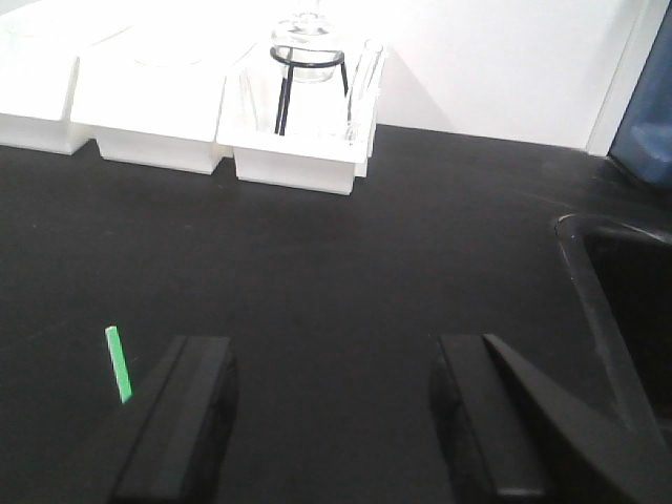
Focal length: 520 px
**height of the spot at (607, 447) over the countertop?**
233mm.

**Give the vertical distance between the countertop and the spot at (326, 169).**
32mm.

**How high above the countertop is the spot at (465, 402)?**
222mm.

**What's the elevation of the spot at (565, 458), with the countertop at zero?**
230mm.

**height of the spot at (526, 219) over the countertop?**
0mm.

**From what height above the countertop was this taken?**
297mm.

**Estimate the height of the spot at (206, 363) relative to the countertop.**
215mm.

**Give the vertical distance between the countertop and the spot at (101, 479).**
226mm.

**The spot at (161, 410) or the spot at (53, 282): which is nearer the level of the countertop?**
The spot at (53, 282).

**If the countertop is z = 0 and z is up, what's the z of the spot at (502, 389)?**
221mm.

